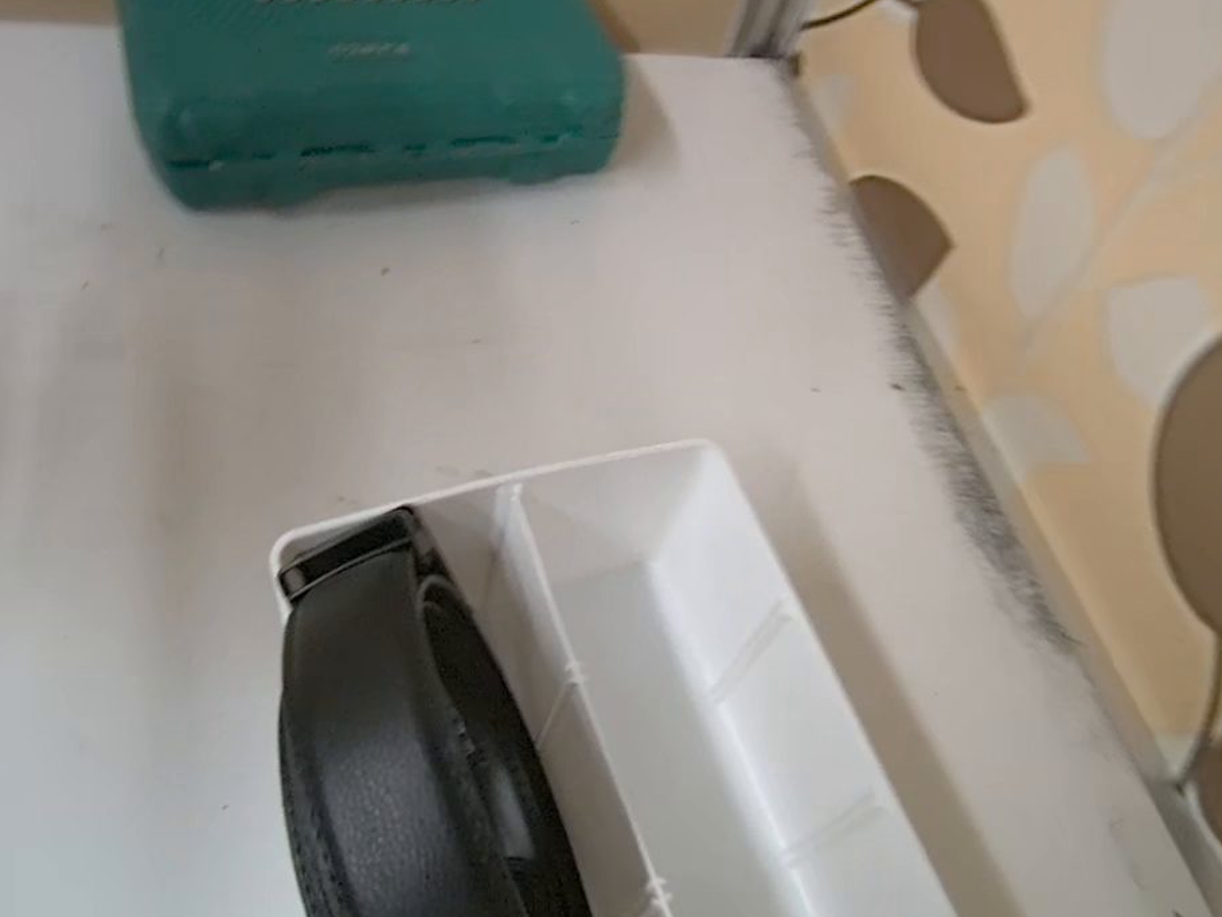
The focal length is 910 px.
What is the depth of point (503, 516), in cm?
33.1
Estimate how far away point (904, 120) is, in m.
0.551
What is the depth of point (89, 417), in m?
0.378
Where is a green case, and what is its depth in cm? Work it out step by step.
Pixel: (332, 47)
Edges: (124, 47), (598, 24)
Apparent size = √((598 - 124)² + (47 - 24)²) = 475 px
Actual size ≈ 25.5 cm
Distance = focal length × actual size / apparent size = 910 × 25.5 / 475 = 48.9 cm
